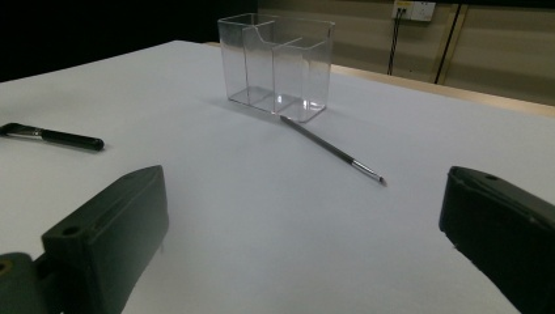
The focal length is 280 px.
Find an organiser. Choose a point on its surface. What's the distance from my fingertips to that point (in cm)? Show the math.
Where the fingertips would meet: at (299, 178), depth ≈ 11.2 cm
Organiser: at (276, 47), depth ≈ 29.6 cm
Ahead = object depth − fingertip depth = 29.6 − 11.2 = 18.4 cm
Right of the fingertips ≈ -0.9 cm
Down from the fingertips ≈ -12.3 cm
Total distance = √(ahead² + right² + down²) = √(18.4² + (-0.9)² + (-12.3)²) = 22.2 cm
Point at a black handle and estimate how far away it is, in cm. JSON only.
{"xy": [77, 140], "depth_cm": 28.9}
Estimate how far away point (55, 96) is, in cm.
41.0
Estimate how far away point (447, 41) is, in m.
1.234
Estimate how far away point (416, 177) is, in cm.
24.6
